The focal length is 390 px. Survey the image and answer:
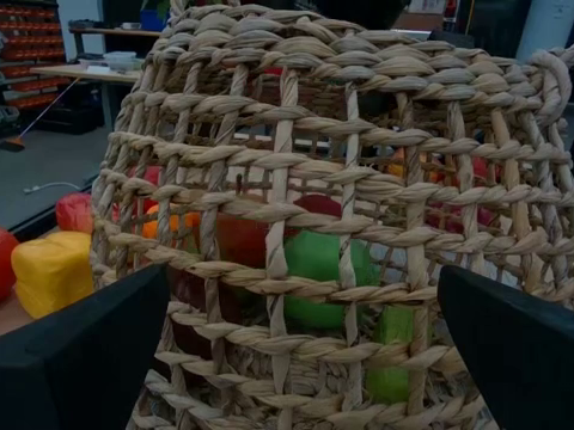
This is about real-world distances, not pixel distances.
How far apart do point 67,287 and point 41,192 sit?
2883mm

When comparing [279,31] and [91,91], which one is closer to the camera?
[279,31]

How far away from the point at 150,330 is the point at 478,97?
127 mm

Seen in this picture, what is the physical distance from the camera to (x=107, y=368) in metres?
0.072

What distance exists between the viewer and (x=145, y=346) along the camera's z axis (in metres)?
0.088

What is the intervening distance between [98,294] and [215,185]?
0.066 meters

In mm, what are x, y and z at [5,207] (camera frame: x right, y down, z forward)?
(-1864, -52, 2489)

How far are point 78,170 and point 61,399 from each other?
3.550 meters

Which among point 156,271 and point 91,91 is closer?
point 156,271

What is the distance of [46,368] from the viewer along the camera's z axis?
5.5cm

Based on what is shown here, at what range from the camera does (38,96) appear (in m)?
3.729

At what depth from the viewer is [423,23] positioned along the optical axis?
3004mm

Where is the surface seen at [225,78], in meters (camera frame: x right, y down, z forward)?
(-0.027, -0.059, 0.167)

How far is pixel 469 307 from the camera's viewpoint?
9.5 centimetres

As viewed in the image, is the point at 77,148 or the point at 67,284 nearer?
the point at 67,284

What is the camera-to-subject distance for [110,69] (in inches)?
107.80

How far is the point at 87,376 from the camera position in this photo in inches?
2.58
